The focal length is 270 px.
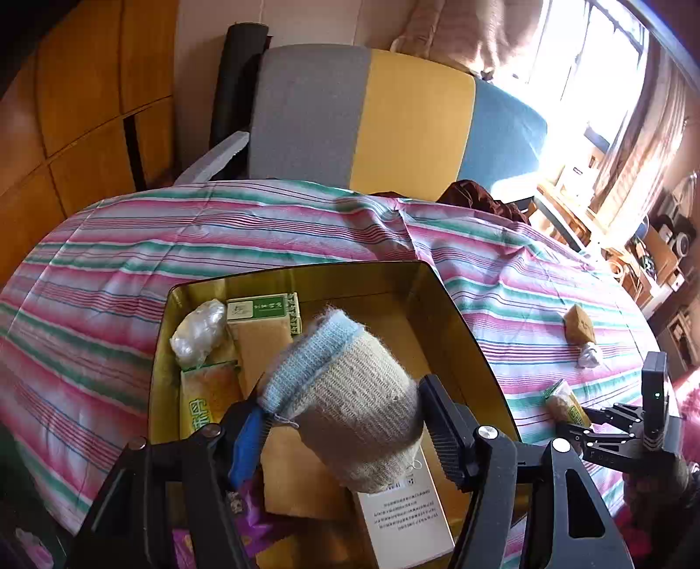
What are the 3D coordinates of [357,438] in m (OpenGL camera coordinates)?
(0.004, -0.048, -0.090)

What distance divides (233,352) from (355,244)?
222 mm

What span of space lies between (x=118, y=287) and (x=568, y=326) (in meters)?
0.691

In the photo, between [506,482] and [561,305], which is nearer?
[506,482]

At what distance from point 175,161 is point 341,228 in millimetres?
1162

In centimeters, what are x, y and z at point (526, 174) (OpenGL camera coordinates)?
(72.0, 53.0, -81.1)

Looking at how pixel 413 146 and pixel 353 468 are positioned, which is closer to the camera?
pixel 353 468

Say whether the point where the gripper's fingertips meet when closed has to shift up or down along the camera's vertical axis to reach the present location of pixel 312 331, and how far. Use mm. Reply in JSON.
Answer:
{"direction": "up", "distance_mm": 25}

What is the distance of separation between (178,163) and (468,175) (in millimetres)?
1319

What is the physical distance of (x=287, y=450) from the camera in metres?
0.161

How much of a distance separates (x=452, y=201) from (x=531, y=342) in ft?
1.491

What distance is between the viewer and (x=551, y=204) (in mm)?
948

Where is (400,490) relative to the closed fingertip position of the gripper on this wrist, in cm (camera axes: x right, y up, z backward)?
(3.3, -7.9, -0.5)

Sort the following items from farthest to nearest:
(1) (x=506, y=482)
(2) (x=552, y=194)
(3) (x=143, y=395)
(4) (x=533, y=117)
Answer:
(2) (x=552, y=194) > (4) (x=533, y=117) > (3) (x=143, y=395) > (1) (x=506, y=482)

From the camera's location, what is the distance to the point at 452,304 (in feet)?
0.829

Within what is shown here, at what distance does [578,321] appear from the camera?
32.0cm

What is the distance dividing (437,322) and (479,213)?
0.360m

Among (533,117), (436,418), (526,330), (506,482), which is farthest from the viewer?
(533,117)

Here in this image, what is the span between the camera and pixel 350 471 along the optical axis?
93mm

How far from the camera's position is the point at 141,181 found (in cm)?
75.5

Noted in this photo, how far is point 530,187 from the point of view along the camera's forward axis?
845 millimetres

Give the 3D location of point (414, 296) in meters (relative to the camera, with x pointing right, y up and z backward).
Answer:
(0.080, 0.012, -0.316)

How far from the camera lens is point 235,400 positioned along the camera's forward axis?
19.5cm

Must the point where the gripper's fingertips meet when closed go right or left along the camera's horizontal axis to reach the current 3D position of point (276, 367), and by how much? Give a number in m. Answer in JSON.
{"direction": "left", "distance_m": 0.026}

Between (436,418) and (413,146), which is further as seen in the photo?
(413,146)

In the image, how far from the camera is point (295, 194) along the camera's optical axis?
16.87 inches

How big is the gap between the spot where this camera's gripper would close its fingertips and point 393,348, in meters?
0.151
